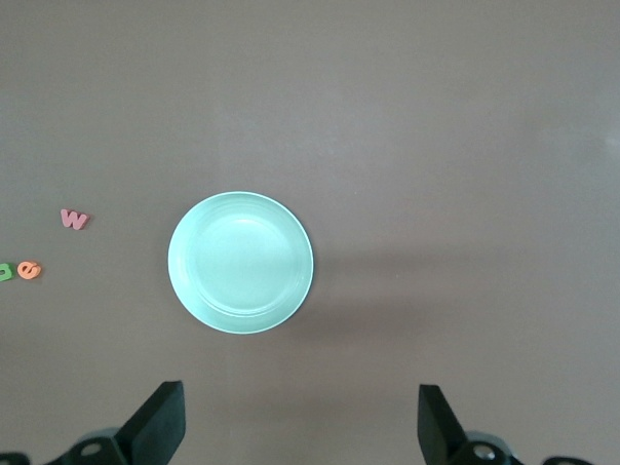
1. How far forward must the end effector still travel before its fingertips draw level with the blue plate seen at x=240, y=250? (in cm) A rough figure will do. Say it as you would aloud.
Forty centimetres
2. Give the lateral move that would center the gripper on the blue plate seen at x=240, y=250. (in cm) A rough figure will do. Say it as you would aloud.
Left: eleven centimetres
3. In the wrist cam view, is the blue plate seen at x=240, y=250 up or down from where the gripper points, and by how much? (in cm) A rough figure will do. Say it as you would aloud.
Up: one centimetre
